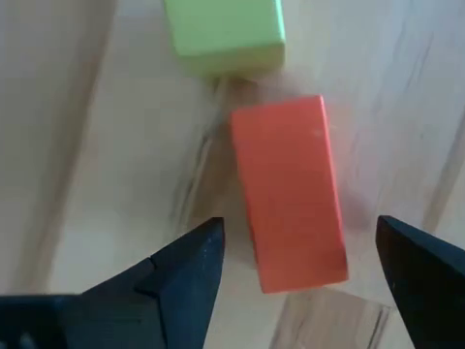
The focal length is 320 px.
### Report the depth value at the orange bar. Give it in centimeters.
9.8 cm

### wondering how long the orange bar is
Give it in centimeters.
5.9 cm

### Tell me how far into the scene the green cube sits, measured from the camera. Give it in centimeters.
8.0 cm

